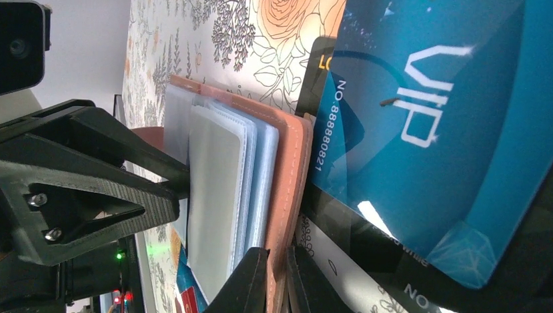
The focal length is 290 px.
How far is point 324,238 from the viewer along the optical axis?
87 millimetres

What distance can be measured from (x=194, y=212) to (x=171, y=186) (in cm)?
2.2

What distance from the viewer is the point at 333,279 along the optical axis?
8.5 cm

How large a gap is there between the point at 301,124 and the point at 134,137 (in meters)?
0.116

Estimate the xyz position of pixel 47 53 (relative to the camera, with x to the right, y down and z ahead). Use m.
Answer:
(-0.356, -0.159, 0.440)

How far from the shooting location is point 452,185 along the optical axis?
0.183 ft

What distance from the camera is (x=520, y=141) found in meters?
0.047

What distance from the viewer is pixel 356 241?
7.7 centimetres

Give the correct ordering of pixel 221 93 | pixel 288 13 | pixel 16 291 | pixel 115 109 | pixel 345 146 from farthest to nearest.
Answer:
pixel 115 109 > pixel 16 291 > pixel 221 93 > pixel 288 13 > pixel 345 146

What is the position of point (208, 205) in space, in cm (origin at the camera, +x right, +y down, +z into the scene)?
(-3.1, 2.2, 13.1)

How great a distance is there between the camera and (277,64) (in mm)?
107

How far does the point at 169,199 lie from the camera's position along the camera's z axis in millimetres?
135

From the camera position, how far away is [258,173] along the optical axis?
96 millimetres

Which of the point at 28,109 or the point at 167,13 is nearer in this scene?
the point at 28,109

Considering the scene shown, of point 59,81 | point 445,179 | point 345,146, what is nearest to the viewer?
point 445,179

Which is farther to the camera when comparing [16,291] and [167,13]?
[16,291]

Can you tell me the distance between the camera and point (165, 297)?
25.6 cm

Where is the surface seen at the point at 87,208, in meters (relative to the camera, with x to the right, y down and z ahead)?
(-0.105, 0.029, 0.156)

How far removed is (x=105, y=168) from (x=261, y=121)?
0.084 meters

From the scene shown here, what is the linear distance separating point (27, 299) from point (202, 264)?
0.902 feet

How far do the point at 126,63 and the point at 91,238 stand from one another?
0.366 m

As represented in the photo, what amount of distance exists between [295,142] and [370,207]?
2.8cm

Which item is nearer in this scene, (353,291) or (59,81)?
(353,291)
